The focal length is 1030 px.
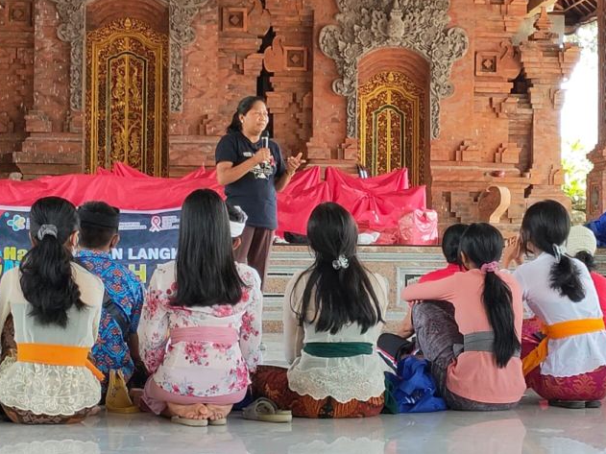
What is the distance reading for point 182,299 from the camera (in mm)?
3964

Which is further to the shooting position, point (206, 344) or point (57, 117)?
point (57, 117)

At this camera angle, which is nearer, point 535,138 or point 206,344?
point 206,344

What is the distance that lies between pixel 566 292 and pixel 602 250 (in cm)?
372

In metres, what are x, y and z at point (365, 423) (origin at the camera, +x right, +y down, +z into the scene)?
(0.25, 0.80, 4.17)

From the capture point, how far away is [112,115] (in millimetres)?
13267

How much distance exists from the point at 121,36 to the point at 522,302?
9.76m

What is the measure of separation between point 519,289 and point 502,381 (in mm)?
407

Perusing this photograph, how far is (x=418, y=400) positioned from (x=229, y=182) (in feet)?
5.56

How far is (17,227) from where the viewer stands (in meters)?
7.70

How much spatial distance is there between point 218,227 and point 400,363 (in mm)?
1318

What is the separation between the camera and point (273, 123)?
13.5 metres

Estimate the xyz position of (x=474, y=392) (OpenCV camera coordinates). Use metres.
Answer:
(0.74, 0.71, 4.43)

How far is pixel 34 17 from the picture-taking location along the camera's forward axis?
1307 cm

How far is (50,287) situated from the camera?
12.9 ft

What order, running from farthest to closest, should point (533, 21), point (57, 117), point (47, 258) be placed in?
point (533, 21) → point (57, 117) → point (47, 258)

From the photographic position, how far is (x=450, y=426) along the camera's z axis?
4.13 m

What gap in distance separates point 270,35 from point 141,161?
7.97 ft

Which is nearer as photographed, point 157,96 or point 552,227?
point 552,227

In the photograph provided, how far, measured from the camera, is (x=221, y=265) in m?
3.95

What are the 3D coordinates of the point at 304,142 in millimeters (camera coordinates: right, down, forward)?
(26, -1097, 13420)

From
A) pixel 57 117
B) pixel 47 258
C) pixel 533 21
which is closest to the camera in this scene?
pixel 47 258

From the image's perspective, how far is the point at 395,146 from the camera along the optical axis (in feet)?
45.0
